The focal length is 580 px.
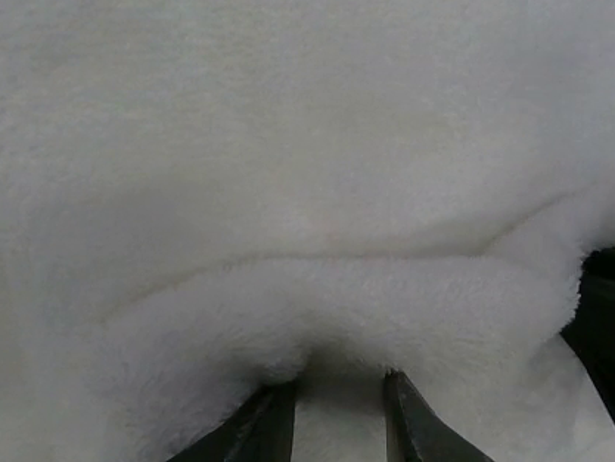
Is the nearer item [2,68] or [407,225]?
[2,68]

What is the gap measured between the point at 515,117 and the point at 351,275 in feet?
0.206

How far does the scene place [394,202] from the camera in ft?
0.499

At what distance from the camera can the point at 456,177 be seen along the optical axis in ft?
0.509

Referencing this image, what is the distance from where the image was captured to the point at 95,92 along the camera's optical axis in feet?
0.401

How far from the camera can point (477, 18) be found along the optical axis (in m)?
0.142

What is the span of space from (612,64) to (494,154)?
45 millimetres

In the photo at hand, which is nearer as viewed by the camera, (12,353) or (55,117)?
(55,117)

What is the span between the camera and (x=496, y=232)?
0.168 m

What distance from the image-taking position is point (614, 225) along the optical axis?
7.14 inches

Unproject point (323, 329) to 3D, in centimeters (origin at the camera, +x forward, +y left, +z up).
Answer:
(14.9, -0.4, -2.6)

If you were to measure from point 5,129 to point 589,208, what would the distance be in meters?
0.160

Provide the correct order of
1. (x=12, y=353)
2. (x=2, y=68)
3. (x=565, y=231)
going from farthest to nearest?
(x=565, y=231) > (x=12, y=353) > (x=2, y=68)

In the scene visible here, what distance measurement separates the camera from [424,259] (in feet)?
0.525

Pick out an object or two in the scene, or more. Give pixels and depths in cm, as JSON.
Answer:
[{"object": "towel", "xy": [335, 146], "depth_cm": 14.2}]

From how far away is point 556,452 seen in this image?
0.710ft

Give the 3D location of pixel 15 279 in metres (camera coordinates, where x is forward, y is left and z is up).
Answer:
(0.134, 0.065, -0.011)

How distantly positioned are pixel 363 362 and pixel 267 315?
34 mm
